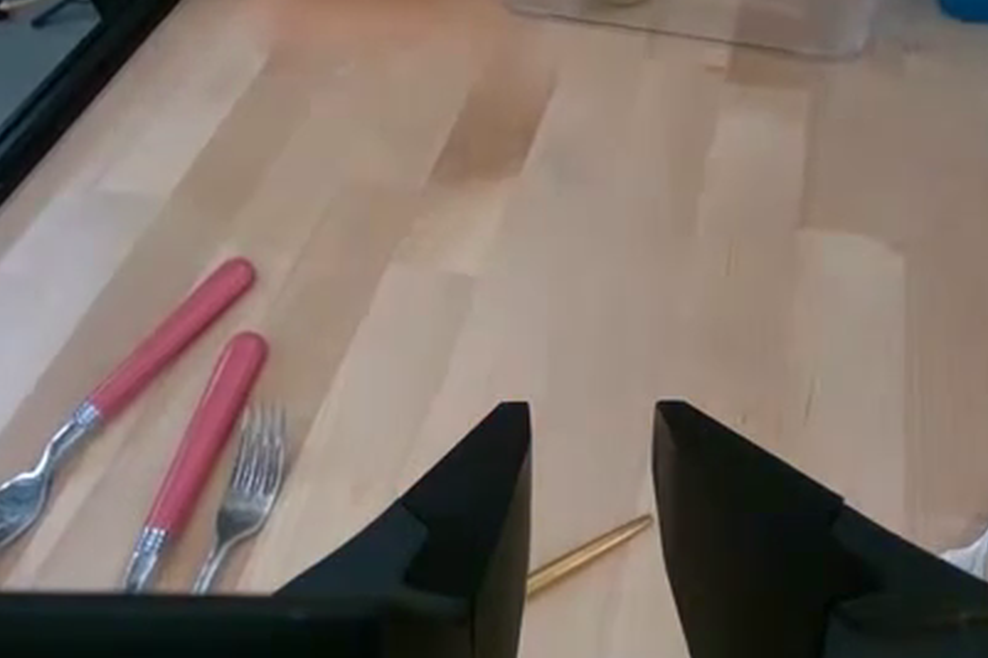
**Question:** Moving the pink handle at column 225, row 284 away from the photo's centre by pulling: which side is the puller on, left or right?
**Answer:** Left.

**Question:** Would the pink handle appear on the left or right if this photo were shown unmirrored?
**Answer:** Left.

